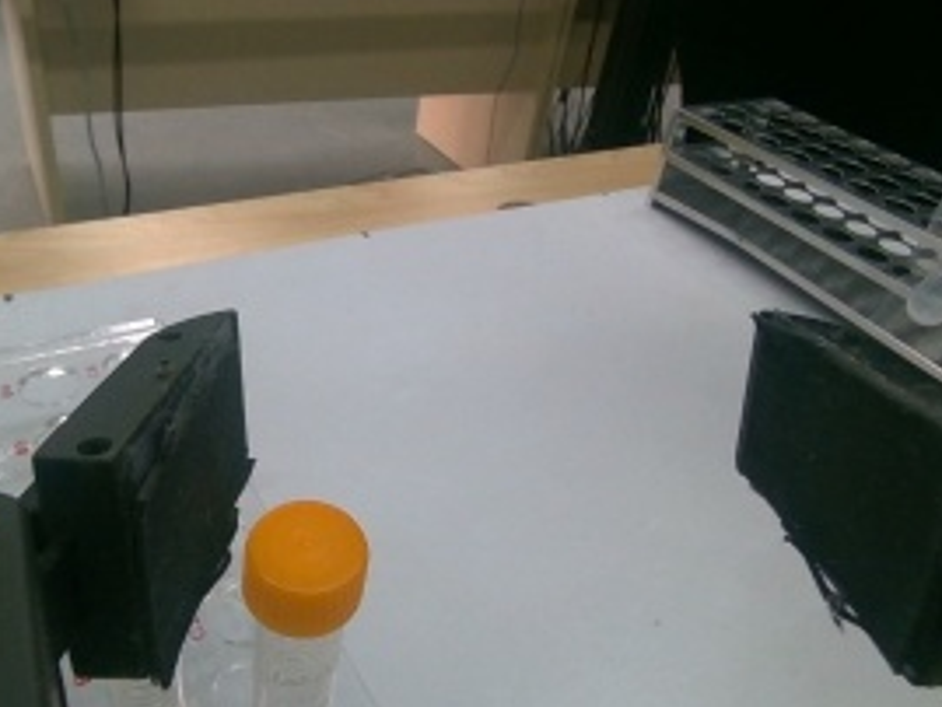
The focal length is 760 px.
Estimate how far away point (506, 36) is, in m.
1.701
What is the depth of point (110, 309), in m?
0.374
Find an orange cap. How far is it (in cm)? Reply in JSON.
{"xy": [306, 540], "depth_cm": 12.8}
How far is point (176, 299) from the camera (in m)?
0.388
